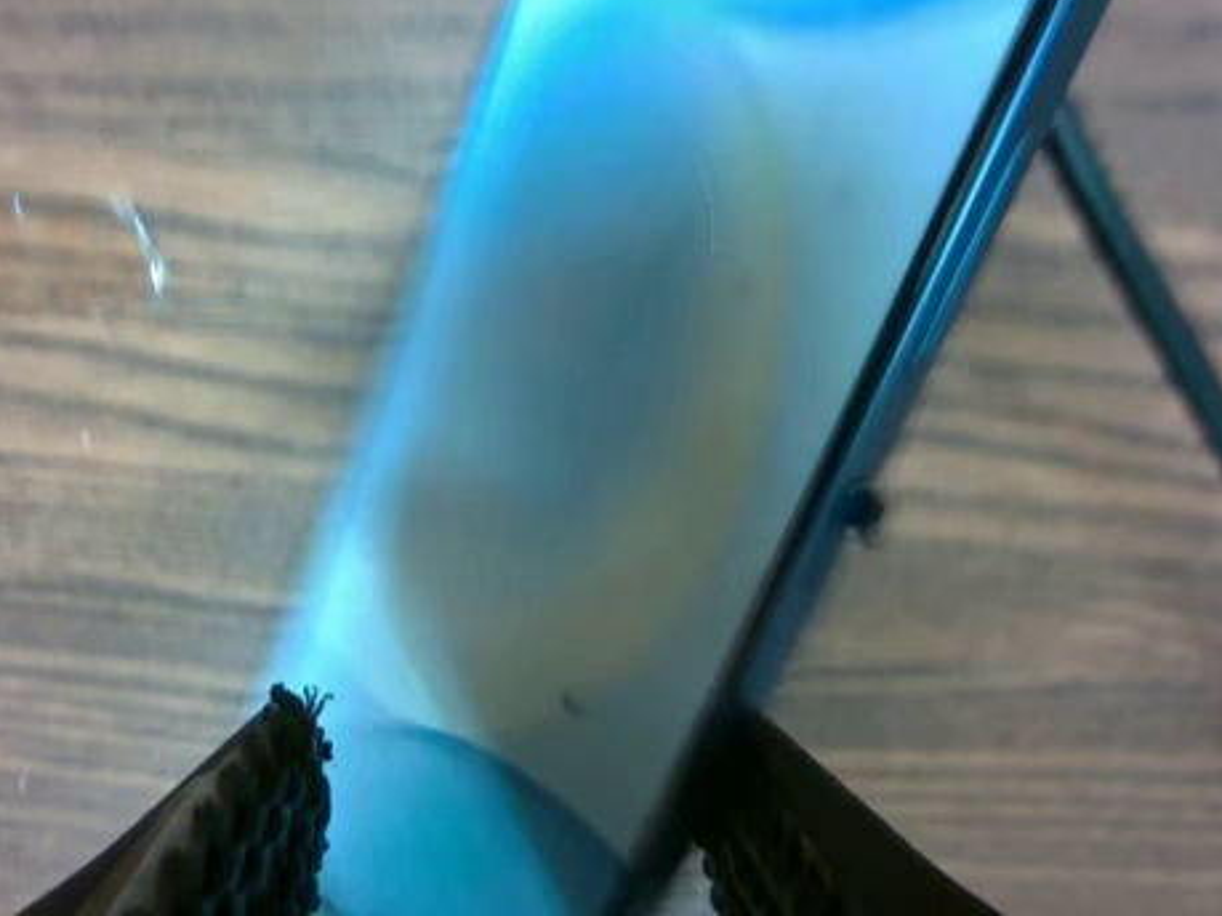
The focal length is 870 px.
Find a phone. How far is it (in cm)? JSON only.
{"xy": [760, 121], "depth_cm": 12.1}
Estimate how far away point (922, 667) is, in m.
0.138
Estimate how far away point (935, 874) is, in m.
0.060
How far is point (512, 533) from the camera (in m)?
0.138
